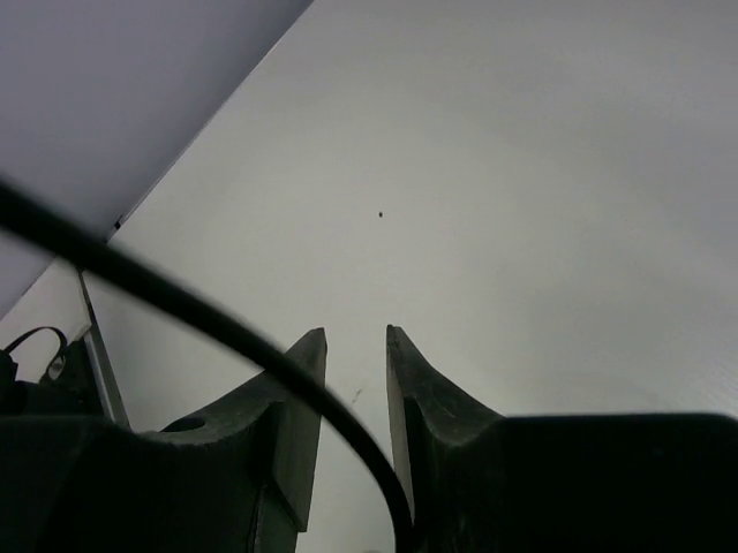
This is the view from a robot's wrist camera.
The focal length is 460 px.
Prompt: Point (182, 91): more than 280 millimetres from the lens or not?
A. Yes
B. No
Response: A

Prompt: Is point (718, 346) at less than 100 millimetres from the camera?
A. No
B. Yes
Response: A

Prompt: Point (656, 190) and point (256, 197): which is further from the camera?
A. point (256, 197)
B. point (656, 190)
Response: A

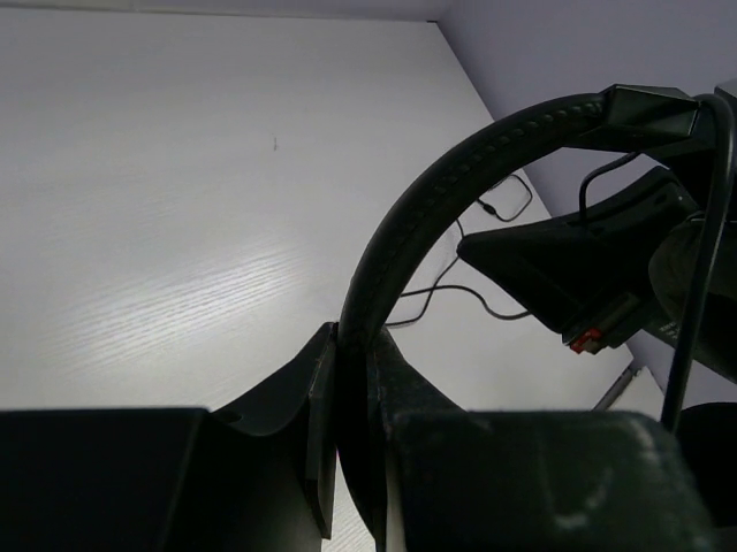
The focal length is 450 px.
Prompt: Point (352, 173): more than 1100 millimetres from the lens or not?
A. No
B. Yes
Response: A

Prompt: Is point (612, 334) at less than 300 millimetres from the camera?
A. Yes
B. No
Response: A

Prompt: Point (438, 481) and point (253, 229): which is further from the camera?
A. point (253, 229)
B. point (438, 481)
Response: A

